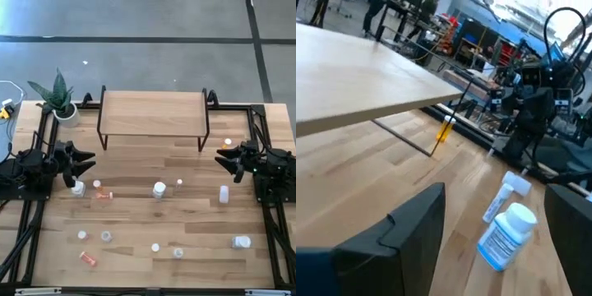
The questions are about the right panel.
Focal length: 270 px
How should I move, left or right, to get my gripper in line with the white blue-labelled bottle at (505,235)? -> right
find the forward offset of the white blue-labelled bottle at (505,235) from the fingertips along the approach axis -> roughly 0.189 m
